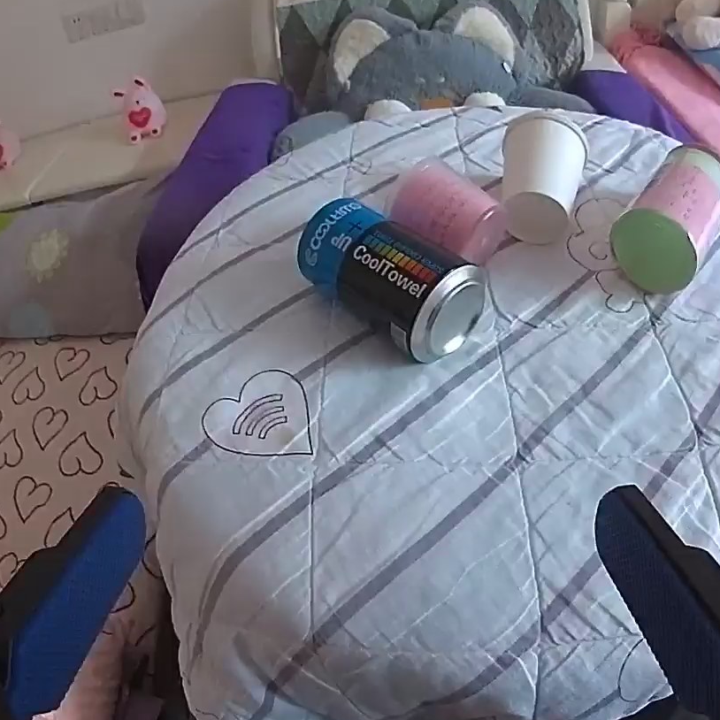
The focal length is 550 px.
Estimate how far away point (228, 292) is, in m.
0.39
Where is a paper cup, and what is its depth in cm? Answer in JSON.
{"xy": [543, 149], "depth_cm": 38.9}
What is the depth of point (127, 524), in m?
0.10
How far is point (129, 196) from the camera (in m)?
1.04
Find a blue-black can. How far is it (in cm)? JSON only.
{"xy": [371, 264], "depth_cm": 31.5}
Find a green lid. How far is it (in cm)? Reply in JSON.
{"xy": [655, 256], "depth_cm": 33.1}
